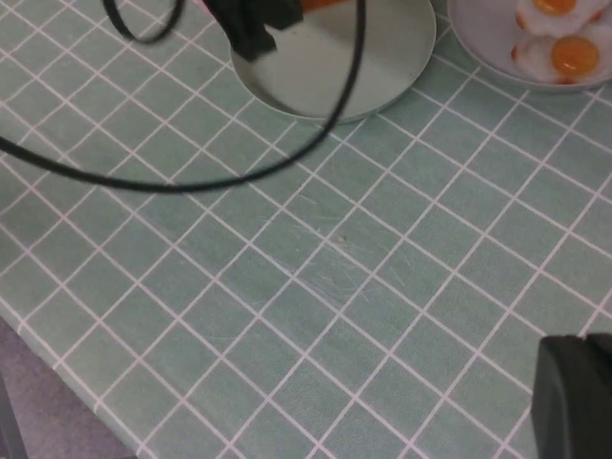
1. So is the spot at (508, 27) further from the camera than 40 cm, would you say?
yes
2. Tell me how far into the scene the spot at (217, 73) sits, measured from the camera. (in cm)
56.3 cm
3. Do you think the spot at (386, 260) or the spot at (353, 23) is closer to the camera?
the spot at (386, 260)
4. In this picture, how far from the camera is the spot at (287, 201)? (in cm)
48.9 cm
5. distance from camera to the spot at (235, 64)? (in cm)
53.7 cm
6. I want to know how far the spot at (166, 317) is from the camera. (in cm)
46.4 cm
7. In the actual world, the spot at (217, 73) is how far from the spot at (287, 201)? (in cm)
16.0 cm
